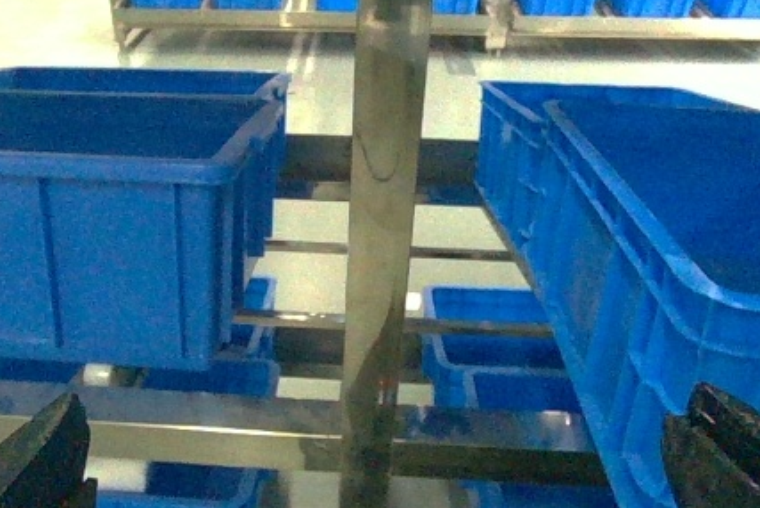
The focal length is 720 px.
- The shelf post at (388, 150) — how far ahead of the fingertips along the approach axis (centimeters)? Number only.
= 29.8
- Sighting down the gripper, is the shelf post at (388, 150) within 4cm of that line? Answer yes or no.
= No.
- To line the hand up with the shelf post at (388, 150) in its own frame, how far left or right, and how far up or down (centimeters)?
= right: 2.9, down: 9.1
